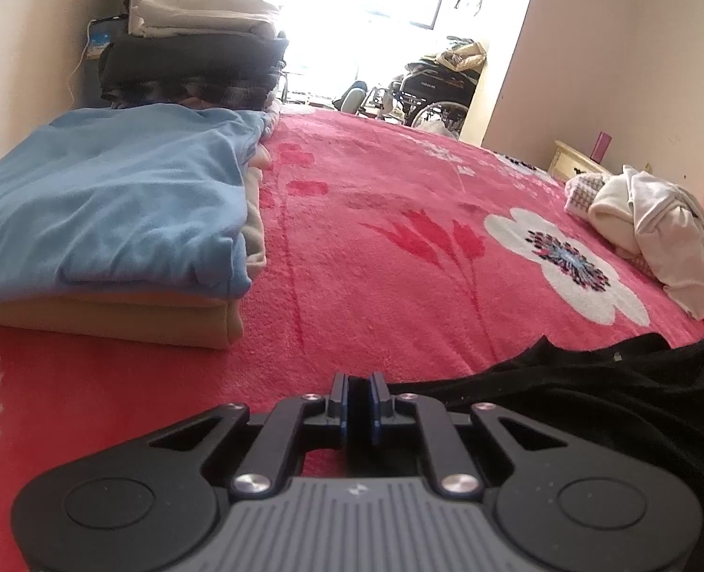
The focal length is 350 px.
Give me the range from the camera to the rumpled black garment at x=614, y=391.
Answer: About 17.3 cm.
The pink flowered plush blanket at x=392, y=259 — depth?
Answer: About 27.1 cm.
Could you estimate how much farther the surface at x=305, y=330 is from the camera than the light blue garment at x=113, y=212?
Answer: About 7.0 cm.
From where this photo was taken, how far away is the surface at x=573, y=111?
Answer: About 143.3 cm.
How distant is the light blue garment at x=113, y=212 from the rumpled black garment at x=614, y=391?
Answer: About 28.9 cm.
Which of the two, the surface at x=566, y=83 or the surface at x=638, y=203, is further from the camera?
Answer: The surface at x=566, y=83.
